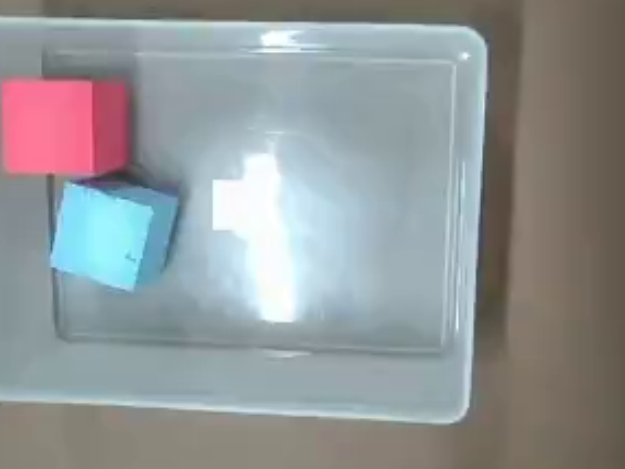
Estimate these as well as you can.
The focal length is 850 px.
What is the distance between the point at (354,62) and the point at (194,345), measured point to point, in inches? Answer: Approx. 9.4 in
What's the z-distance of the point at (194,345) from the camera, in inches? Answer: Approx. 25.4 in
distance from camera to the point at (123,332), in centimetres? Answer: Approx. 65.4 cm
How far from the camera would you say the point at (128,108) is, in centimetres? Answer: Approx. 62.6 cm
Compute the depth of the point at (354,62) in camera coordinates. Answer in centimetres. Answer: Approx. 59.6 cm
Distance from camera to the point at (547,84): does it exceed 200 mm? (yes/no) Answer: Yes
